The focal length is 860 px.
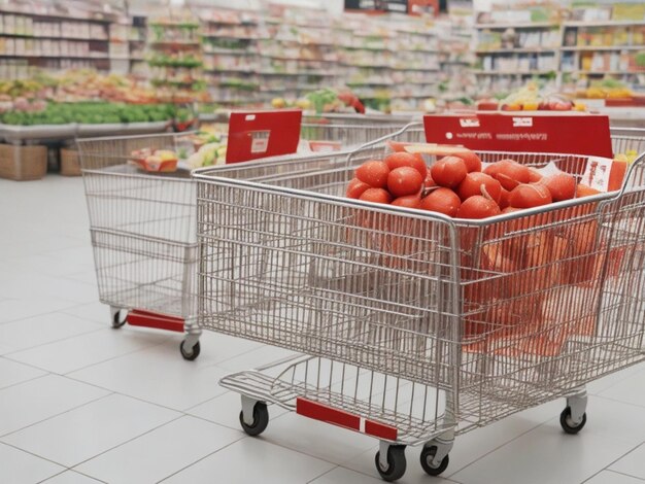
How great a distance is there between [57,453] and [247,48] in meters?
10.3

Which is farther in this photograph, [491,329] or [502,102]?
[502,102]

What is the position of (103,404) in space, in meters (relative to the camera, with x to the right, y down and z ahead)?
(-0.77, 0.57, 3.03)

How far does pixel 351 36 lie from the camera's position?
1356 centimetres

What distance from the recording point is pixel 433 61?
14797mm

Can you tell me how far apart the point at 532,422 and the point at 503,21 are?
33.7ft

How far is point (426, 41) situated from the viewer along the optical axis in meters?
14.6

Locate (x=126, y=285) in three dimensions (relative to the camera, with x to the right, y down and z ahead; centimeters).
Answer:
(-90, 20, 392)

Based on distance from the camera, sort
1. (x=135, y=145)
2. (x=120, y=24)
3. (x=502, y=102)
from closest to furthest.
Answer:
(x=135, y=145), (x=502, y=102), (x=120, y=24)

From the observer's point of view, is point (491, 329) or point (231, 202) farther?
point (231, 202)

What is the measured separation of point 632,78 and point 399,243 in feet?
31.8

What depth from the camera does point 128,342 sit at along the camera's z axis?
375 cm

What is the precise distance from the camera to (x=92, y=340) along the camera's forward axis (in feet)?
12.4

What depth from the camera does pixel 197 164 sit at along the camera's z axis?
12.9 ft

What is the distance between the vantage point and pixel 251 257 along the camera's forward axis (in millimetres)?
2545

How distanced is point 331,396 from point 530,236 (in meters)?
0.93

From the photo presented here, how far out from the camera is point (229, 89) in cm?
1220

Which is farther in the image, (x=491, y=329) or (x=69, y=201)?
(x=69, y=201)

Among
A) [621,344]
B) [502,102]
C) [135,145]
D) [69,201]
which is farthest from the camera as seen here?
[69,201]

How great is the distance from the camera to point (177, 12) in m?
11.4

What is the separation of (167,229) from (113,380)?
114 centimetres

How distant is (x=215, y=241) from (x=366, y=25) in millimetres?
11763

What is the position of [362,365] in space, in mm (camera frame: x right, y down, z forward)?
(106, 328, 2289)
